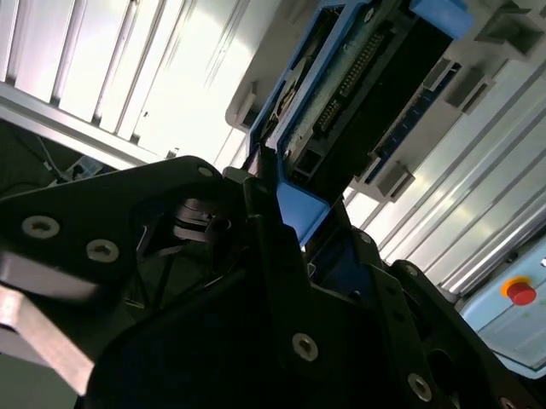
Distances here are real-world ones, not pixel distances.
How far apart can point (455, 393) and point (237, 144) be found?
11.88 inches

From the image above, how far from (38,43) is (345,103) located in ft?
1.03

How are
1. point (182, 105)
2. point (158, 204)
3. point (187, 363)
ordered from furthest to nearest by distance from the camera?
point (182, 105), point (158, 204), point (187, 363)

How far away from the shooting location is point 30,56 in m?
0.30

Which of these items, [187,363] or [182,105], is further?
[182,105]

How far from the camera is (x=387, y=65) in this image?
0.10m

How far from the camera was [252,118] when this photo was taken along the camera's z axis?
0.31 meters

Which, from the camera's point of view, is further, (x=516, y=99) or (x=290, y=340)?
(x=516, y=99)

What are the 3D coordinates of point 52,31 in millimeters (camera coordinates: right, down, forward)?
(-192, -151, 294)

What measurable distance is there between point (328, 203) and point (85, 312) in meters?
0.09

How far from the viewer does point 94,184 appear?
0.08 meters

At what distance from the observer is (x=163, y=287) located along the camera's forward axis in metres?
1.28

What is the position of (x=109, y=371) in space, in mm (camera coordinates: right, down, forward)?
(-25, 27, 53)

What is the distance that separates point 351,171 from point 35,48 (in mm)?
325

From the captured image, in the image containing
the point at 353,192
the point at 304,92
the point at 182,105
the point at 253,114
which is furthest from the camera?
the point at 353,192

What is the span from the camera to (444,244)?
434mm

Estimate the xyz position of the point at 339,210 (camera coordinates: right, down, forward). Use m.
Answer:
(0.028, 0.003, 0.139)

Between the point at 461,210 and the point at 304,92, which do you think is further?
the point at 461,210

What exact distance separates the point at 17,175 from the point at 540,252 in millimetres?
1518

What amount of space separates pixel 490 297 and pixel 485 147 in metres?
0.21

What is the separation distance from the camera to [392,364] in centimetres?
7.0

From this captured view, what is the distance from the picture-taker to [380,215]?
40.9cm

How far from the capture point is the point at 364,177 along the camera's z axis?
345 mm
